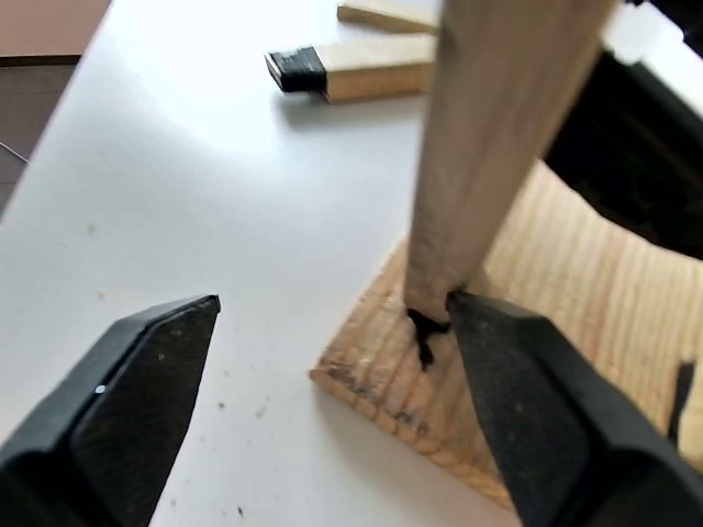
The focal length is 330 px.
Compare the depth of the spot at pixel (338, 101) and the spot at pixel (689, 384). Which is farther?

The spot at pixel (338, 101).

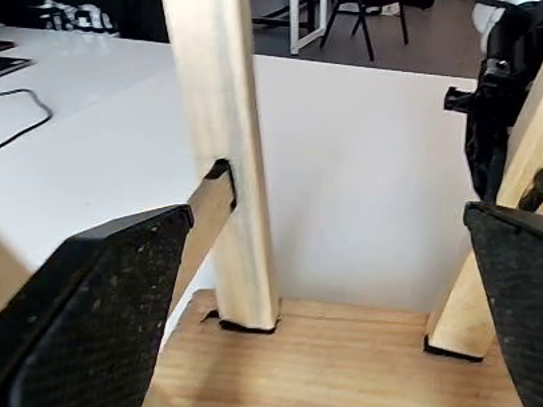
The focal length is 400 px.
Compare the depth of the spot at pixel (286, 363) and the spot at pixel (138, 295). Which is farther?

The spot at pixel (286, 363).

